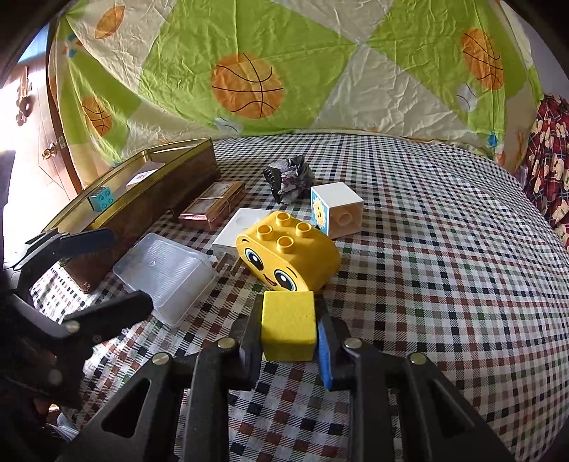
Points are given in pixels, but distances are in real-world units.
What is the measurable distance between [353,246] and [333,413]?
0.122 m

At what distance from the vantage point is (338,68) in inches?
12.26

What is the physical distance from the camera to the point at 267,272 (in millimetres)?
131

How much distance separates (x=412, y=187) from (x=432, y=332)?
19.4 cm

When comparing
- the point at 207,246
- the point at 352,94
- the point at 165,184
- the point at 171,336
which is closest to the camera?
the point at 171,336

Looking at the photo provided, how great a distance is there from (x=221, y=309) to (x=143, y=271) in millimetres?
68

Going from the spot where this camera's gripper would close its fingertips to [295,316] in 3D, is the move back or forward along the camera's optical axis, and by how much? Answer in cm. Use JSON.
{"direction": "back", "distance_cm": 3.5}

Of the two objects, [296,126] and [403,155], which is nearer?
[403,155]

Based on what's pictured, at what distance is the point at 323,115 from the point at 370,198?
10.81 inches

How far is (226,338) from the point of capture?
0.080 metres

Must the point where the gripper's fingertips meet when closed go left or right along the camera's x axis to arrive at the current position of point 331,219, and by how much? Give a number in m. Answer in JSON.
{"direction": "right", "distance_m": 0.033}

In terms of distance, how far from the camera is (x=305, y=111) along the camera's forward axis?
1.268 ft

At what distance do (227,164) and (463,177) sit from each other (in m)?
0.398

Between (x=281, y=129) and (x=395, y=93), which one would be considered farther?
(x=281, y=129)

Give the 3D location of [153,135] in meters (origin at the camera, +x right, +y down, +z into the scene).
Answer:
(-0.370, -0.303, 0.468)

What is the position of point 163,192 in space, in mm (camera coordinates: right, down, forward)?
(-153, -64, 233)

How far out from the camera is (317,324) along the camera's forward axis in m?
0.094

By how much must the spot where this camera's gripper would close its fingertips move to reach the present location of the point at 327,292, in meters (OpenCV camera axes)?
(0.025, -0.006, 0.008)

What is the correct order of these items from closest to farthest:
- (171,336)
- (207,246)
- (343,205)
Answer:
1. (171,336)
2. (343,205)
3. (207,246)

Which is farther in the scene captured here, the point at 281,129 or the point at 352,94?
the point at 281,129

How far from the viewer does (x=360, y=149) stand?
1.118 ft

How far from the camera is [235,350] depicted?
2.92 inches

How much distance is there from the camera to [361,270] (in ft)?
0.485

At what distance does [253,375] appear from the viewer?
0.069 meters

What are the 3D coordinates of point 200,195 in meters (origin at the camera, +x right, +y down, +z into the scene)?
(-0.095, -0.054, 0.224)

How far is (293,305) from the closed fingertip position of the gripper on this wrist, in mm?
31

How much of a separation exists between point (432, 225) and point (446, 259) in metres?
0.046
